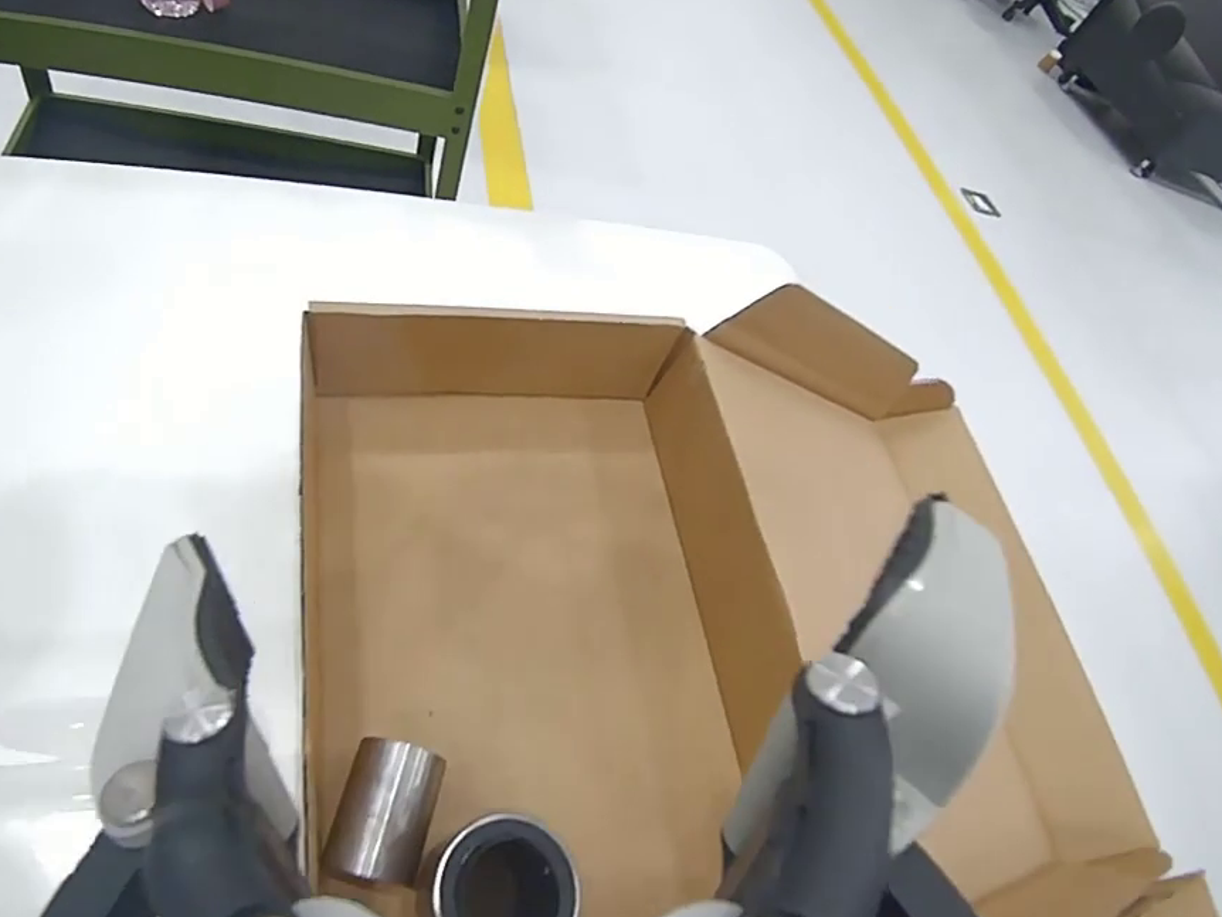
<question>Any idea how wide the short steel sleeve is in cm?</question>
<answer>3.5 cm.</answer>
